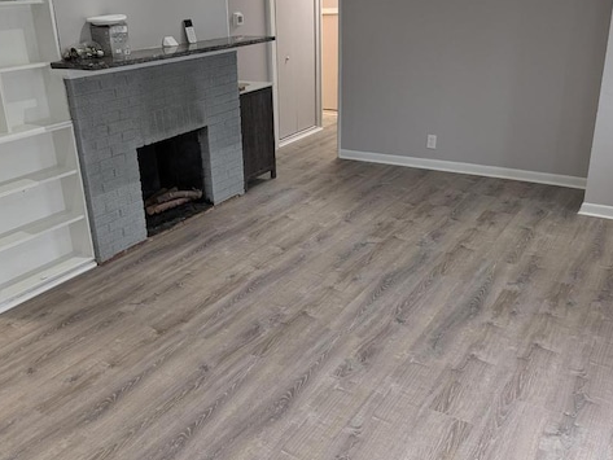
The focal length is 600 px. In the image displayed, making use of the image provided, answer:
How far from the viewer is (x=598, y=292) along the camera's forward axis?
338 cm

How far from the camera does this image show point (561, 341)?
2.94 metres

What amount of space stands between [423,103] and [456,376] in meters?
3.29

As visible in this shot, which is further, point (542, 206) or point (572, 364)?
point (542, 206)

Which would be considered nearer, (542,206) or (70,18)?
(70,18)

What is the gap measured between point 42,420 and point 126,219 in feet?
5.65

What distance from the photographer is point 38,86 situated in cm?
342

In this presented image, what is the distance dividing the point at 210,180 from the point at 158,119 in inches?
31.6

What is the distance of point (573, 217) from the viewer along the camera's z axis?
4.41 meters

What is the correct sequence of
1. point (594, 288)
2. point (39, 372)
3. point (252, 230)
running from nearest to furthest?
point (39, 372) → point (594, 288) → point (252, 230)

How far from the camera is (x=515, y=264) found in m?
3.71

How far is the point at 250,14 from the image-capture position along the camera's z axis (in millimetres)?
5713

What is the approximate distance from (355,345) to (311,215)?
1.76 meters

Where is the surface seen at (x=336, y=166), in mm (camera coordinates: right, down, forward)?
(284, -615, 5771)

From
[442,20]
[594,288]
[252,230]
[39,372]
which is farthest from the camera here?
[442,20]

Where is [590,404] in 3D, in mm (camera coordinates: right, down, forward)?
(1154, 713, 2522)

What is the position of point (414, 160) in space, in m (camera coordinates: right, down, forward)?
(1.01, -0.66, 5.66)

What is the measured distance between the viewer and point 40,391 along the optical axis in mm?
2605

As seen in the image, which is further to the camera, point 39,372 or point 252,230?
point 252,230

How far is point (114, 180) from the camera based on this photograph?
12.4 feet

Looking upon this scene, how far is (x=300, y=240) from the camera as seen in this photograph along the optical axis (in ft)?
13.5

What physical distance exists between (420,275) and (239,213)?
163 cm

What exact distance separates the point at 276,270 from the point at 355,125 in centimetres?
260
